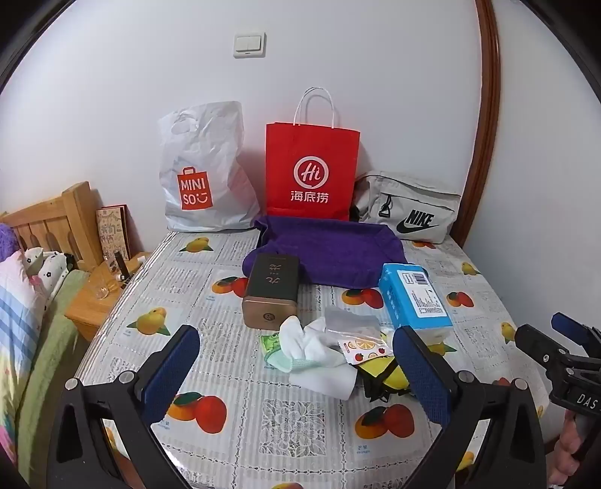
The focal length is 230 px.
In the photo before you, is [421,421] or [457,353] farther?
[457,353]

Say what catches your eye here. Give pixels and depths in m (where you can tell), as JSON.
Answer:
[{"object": "clear fruit-print pouch", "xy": [360, 344]}, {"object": "blue tissue pack", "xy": [415, 296], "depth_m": 0.346}, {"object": "grey Nike bag", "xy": [409, 210], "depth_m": 0.568}, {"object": "dark tin box", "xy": [272, 289], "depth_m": 0.336}, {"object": "purple towel", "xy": [330, 250], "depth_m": 0.535}, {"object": "white MINISO bag", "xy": [205, 169], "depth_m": 0.443}]

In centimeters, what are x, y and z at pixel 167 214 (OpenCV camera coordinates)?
(-34.7, -12.6, 54.1)

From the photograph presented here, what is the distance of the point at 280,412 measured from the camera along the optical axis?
244 mm

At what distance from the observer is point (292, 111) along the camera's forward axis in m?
0.546

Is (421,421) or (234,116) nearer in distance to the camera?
(421,421)

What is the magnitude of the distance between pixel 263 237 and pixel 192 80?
1.719ft

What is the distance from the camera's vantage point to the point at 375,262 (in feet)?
1.661

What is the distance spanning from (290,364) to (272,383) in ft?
0.144

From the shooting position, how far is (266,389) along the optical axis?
269 mm

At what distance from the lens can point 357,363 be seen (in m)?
0.260

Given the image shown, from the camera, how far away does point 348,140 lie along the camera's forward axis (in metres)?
0.488

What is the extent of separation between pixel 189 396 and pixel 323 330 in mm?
207

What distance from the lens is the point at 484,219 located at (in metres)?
0.617

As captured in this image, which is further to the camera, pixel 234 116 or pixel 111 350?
pixel 234 116

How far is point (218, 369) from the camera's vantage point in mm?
282

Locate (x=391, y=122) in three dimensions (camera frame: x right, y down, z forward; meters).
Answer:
(0.281, -0.413, 0.560)

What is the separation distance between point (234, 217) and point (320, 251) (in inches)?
8.80
